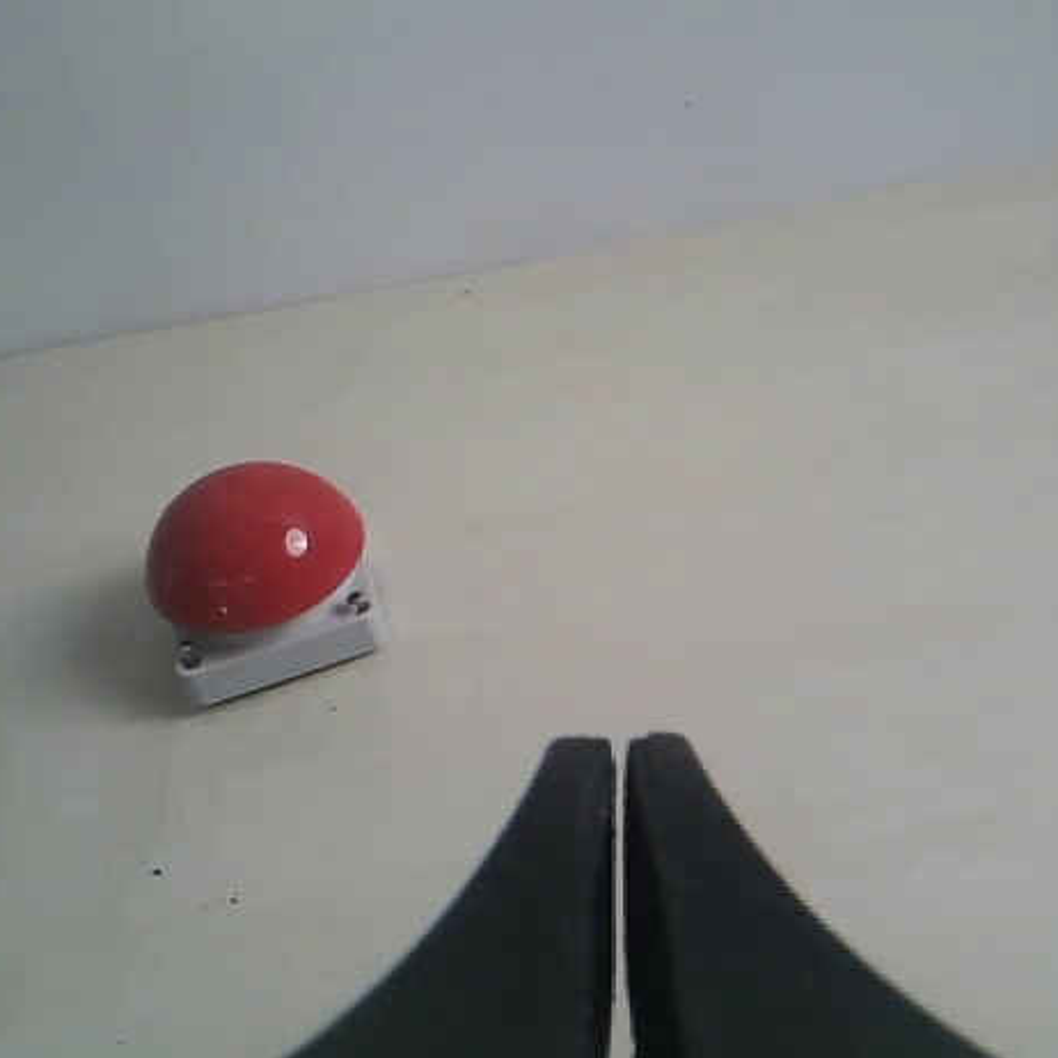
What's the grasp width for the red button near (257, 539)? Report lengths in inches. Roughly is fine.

3in.

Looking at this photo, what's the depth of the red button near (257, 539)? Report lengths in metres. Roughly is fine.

0.44m.

